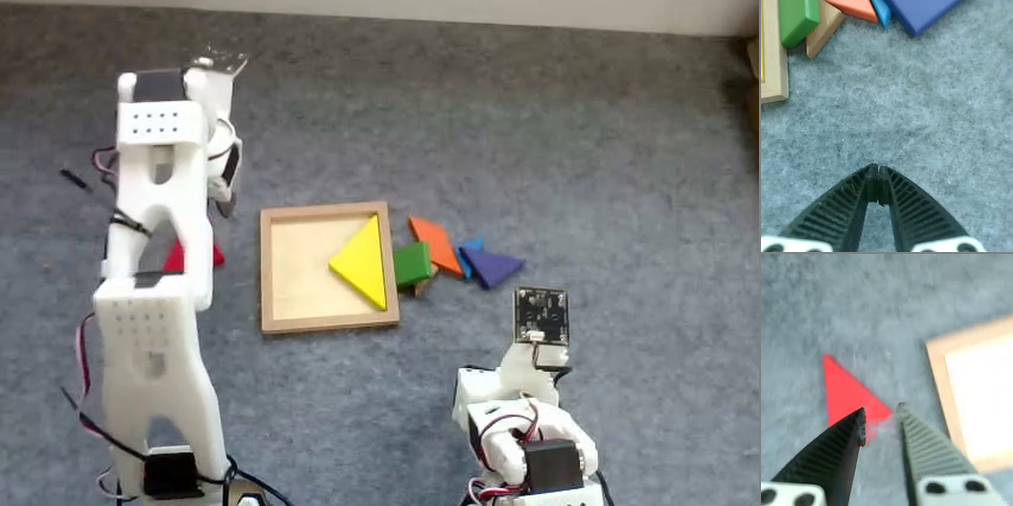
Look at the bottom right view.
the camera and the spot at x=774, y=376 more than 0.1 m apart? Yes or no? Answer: yes
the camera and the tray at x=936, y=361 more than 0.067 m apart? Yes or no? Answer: yes
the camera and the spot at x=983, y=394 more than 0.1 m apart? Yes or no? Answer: yes
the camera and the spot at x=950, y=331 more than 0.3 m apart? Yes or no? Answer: no
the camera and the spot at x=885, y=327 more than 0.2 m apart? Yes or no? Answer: no
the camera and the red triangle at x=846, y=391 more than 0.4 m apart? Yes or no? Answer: no
